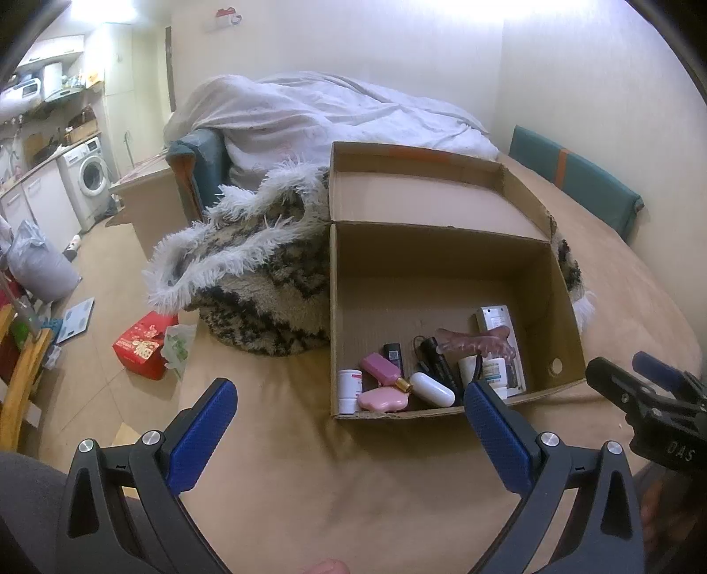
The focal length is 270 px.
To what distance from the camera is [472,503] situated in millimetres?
197

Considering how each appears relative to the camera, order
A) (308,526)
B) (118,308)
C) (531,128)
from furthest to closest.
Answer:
1. (531,128)
2. (118,308)
3. (308,526)

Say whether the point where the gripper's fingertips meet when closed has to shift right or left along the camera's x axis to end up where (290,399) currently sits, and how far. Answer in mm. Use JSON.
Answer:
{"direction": "left", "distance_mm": 65}

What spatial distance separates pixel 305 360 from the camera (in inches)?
12.42

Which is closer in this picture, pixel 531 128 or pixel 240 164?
pixel 240 164

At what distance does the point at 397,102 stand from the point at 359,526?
164.4cm

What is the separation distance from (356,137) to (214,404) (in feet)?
3.058

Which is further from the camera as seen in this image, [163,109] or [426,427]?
[163,109]

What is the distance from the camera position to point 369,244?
29.0cm

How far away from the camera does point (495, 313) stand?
1.044 ft

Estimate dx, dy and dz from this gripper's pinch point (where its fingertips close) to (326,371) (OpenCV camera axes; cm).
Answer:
(-2.7, 4.8, 17.6)

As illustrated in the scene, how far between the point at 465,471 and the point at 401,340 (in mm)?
171

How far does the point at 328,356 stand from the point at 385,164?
291 millimetres

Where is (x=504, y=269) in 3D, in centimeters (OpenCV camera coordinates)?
(21.4, -4.3, 33.5)

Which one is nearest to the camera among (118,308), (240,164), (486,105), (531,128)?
(240,164)

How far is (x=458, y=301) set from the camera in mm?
344

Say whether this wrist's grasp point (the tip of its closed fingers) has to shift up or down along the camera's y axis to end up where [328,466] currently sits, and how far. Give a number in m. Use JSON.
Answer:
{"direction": "down", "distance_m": 0.126}

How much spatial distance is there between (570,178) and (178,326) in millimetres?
1667

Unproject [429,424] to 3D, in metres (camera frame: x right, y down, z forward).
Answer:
(0.085, 0.135, 0.264)

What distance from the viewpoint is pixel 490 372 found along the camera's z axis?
259mm

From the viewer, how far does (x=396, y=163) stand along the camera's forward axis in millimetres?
376

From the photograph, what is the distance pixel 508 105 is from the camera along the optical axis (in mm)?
1186

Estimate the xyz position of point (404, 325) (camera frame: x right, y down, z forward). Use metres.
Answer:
(0.066, 0.031, 0.327)

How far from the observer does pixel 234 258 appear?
11.92 inches

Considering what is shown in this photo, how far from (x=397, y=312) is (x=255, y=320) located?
17.1 cm

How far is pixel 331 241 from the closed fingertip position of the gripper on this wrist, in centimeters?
15.1
